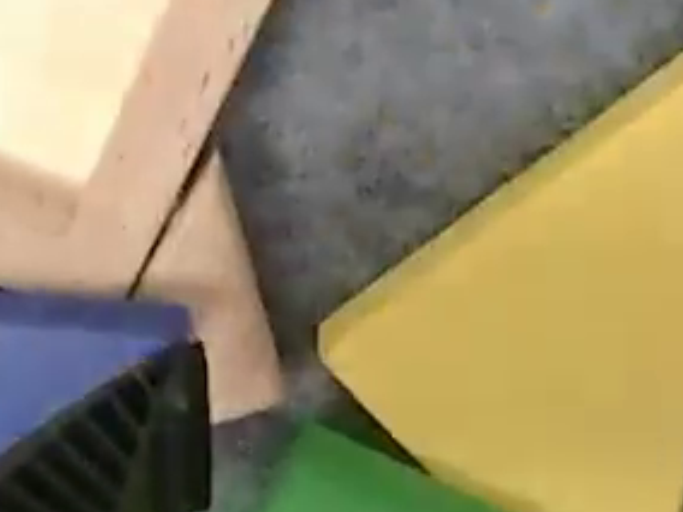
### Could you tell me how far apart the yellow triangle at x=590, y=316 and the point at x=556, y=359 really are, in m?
0.007 metres

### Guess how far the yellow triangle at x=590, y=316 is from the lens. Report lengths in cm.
13.5 centimetres

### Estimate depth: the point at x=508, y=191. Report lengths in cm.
13.2 centimetres

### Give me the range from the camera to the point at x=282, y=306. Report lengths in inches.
5.5 inches

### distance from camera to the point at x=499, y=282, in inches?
5.2 inches

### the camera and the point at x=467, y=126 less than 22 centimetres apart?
yes

